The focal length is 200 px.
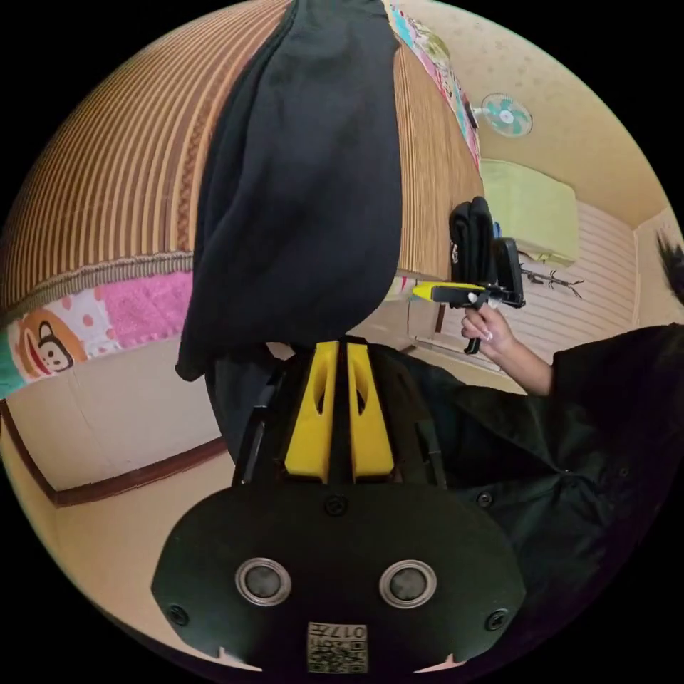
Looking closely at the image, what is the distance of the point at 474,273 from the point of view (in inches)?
21.41

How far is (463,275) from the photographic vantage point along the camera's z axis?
1.797 ft

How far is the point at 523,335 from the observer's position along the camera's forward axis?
1.855 meters

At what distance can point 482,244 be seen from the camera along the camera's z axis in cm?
47.8

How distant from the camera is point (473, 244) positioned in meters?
0.480

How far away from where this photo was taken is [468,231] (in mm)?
460

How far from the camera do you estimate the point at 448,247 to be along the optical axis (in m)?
0.498

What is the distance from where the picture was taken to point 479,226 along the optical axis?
45.3 centimetres
